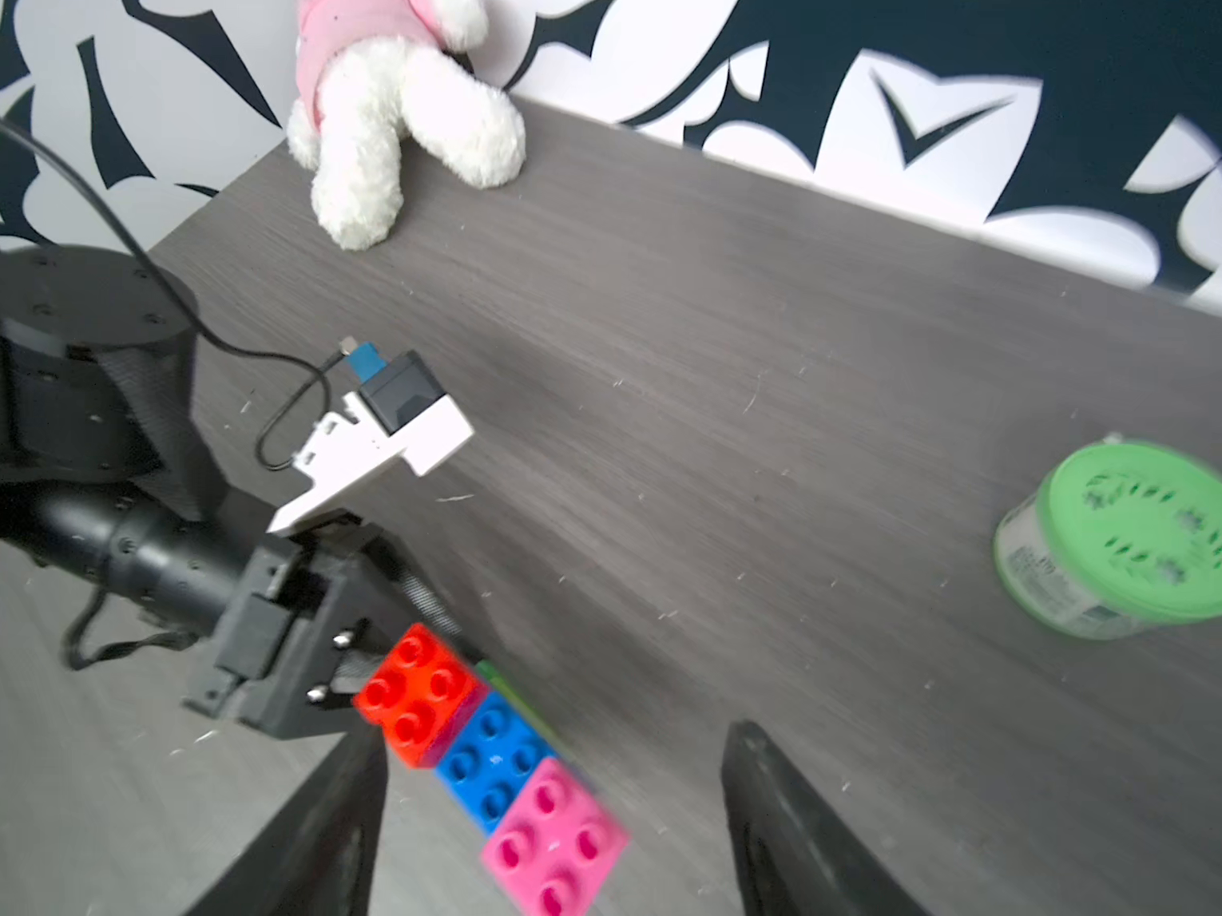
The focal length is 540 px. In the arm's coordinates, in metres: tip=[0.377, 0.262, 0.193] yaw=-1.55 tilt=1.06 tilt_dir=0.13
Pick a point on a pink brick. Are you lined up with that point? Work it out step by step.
Pink brick: at (553, 838)
Spot straight below the gripper: (646, 792)
Error right in the image ~ -0.020 m
Error up in the image ~ -0.015 m
Image right, in the arm's axes = (cos(yaw), sin(yaw)) = (cos(-1.55), sin(-1.55)) = (0.021, -1.000)
Image up, in the arm's axes = (-sin(yaw), cos(yaw)) = (1.000, 0.021)
Move = error right * image right + error up * image up = -0.020 * (0.021, -1.000) + (-0.015) * (1.000, 0.021) = (-0.015, 0.020) m
New position = tip + move = (0.377, 0.262) + (-0.015, 0.020) = (0.362, 0.282) m
Distance to move = sqrt((-0.015)**2 + 0.020**2) = 0.025 m
Lined up (within 0.02 m)? 0.025 >= 0.02, so no
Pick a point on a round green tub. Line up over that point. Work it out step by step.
Round green tub: at (1140, 530)
Spot straight below the gripper: (646, 792)
Error right in the image ~ 0.203 m
Error up in the image ~ 0.081 m
Image right, in the arm's axes = (cos(yaw), sin(yaw)) = (cos(-1.55), sin(-1.55)) = (0.021, -1.000)
Image up, in the arm's axes = (-sin(yaw), cos(yaw)) = (1.000, 0.021)
Move = error right * image right + error up * image up = 0.203 * (0.021, -1.000) + 0.081 * (1.000, 0.021) = (0.085, -0.201) m
New position = tip + move = (0.377, 0.262) + (0.085, -0.201) = (0.462, 0.061) m
Distance to move = sqrt(0.085**2 + (-0.201)**2) = 0.218 m
Lined up before the move (within 0.02 m)? 0.218 >= 0.02, so no
